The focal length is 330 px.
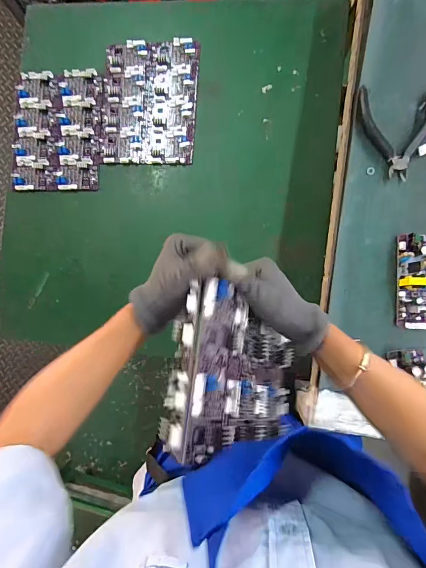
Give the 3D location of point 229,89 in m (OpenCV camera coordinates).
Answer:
(0.029, -0.368, 0.645)

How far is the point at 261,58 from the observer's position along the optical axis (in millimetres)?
648

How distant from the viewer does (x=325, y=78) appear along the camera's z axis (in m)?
0.63

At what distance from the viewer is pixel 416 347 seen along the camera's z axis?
0.52m

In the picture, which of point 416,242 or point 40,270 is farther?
point 40,270

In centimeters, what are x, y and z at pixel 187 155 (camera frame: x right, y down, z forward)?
(-4.9, -24.4, 64.3)

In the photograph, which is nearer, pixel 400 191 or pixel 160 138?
pixel 400 191

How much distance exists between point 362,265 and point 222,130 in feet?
1.18

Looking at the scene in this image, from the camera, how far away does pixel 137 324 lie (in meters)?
0.36

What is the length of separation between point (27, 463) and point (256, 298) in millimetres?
267

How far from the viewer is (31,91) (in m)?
0.68

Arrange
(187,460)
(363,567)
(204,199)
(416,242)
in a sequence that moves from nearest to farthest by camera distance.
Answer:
1. (363,567)
2. (187,460)
3. (416,242)
4. (204,199)

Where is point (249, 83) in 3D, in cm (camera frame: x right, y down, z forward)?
(6.7, -37.6, 64.4)

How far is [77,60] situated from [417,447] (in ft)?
2.77

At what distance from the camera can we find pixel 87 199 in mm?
655

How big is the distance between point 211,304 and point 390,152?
0.42 metres

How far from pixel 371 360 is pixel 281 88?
0.53m

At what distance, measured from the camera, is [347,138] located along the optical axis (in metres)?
0.56

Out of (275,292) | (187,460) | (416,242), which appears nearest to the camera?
(187,460)

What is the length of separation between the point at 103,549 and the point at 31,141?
2.332 feet

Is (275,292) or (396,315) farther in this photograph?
(396,315)

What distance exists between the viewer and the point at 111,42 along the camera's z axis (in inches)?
26.42

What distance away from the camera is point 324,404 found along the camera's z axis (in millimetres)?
518
